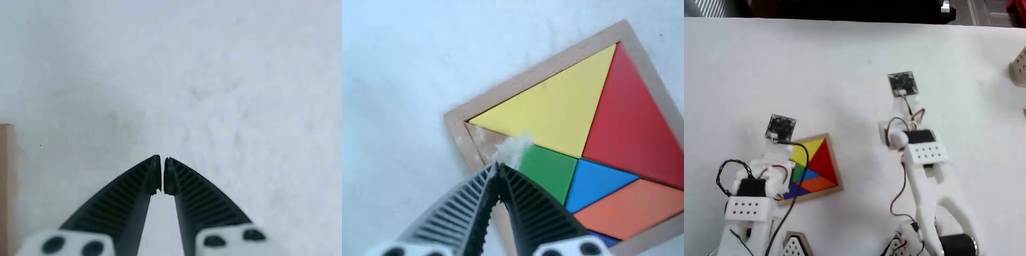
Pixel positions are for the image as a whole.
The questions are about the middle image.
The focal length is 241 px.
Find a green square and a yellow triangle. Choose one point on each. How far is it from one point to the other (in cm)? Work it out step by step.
Green square: at (547, 167), depth: about 13.9 cm
Yellow triangle: at (556, 106), depth: about 14.1 cm
Gap across the image: about 3.6 cm
Depth gap = 14.1 - 13.9 = 0.2 cm
Straight-line distance = sqrt(gap across the image^2 + depth gap^2) = sqrt(3.6^2 + 0.2^2) = 3.6 cm
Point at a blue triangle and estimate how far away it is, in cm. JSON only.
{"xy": [595, 180], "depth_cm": 13.5}
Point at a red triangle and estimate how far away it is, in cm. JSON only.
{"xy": [625, 117], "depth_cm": 13.6}
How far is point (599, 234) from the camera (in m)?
0.134
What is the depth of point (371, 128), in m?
0.159
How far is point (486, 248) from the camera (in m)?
0.146
